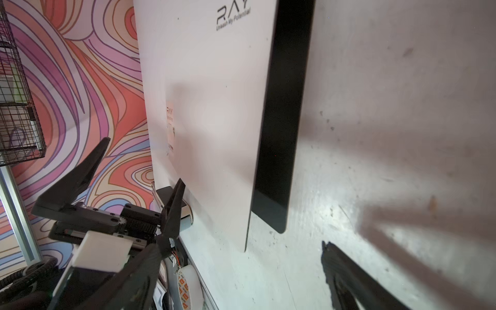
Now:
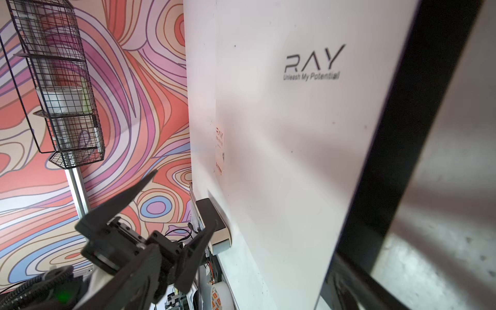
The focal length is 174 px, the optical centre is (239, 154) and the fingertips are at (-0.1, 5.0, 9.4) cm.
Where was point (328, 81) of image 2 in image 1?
[244, 17]
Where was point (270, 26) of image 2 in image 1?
out of view
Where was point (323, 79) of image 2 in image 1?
[241, 17]
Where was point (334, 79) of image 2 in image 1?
[248, 14]
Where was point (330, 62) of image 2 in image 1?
[244, 2]
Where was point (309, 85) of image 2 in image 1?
[233, 27]
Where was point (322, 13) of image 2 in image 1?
out of view
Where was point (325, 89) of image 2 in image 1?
[243, 25]
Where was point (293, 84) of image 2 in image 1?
[223, 30]
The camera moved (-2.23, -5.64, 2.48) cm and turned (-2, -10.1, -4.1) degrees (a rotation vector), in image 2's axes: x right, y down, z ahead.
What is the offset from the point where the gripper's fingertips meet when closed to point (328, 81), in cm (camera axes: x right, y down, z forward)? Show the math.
Same point in image 1: (244, 17)
Lens distortion: small, but non-square pixels can throw off triangulation
Estimated depth ~ 8.9 cm
Right of the camera ~ 4.6 cm
Down from the camera ~ -3.5 cm
Offset = (right, down, depth) - fingertips = (4.6, -3.5, 8.9) - (-0.1, 5.0, 9.4) = (4.7, -8.5, -0.5) cm
Would closing now pinch that exact spot? no
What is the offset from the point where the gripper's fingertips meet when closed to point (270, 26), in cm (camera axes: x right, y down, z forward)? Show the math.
Same point in image 1: out of view, so can't triangulate
Estimated depth ~ 13.1 cm
Right of the camera ~ 2.4 cm
Down from the camera ~ -9.0 cm
Offset = (right, down, depth) - fingertips = (2.4, -9.0, 13.1) - (-0.1, 5.0, 9.4) = (2.5, -14.0, 3.7) cm
Would closing now pinch that exact spot? no
